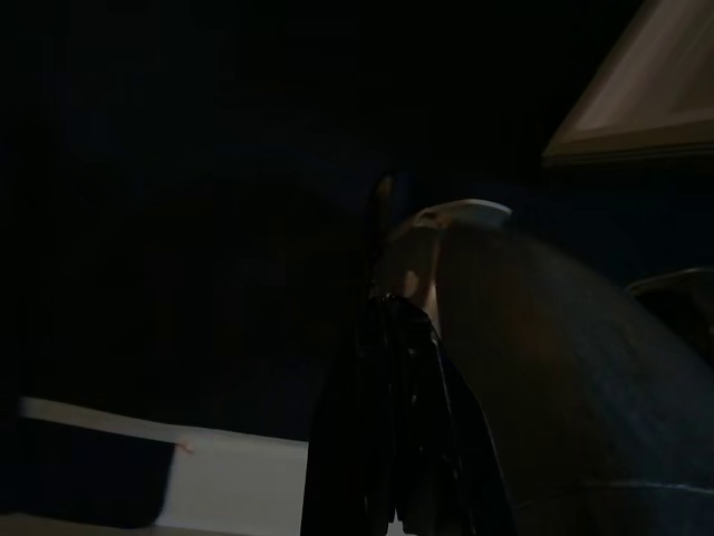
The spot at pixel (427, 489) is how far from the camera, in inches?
I'd say 2.7 inches.

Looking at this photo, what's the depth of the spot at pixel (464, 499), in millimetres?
Estimated at 63 millimetres.

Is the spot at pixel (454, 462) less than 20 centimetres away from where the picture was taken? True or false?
True

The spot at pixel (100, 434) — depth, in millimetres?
It's 570 millimetres away.

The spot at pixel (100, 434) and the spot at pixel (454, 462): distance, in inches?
Close to 25.2 inches.

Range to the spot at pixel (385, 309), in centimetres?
Maybe 10.1 centimetres.

